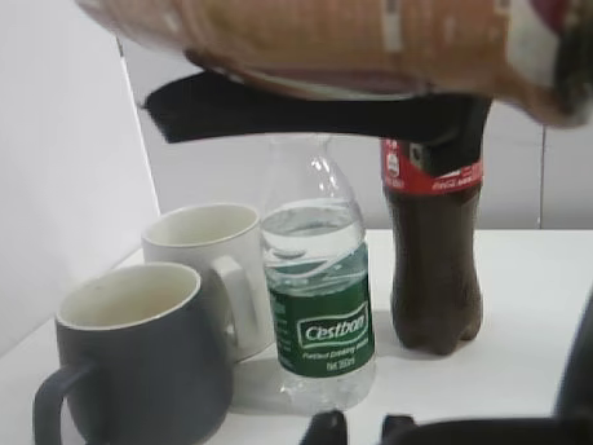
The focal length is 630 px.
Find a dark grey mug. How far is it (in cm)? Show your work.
Pixel: (145, 375)
Opposite edges: (39, 390), (223, 343)
Size in pixels = sqrt((223 - 39)^2 + (390 - 343)^2) = 190 px
Real size: about 9.8 cm
Depth = focal length * real size / size in pixels = 630 * 9.8 / 190 = 32.5 cm
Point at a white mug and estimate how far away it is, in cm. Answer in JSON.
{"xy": [220, 258], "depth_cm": 40.3}
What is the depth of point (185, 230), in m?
0.45
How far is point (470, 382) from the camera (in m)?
0.39
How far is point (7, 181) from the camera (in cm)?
47.8
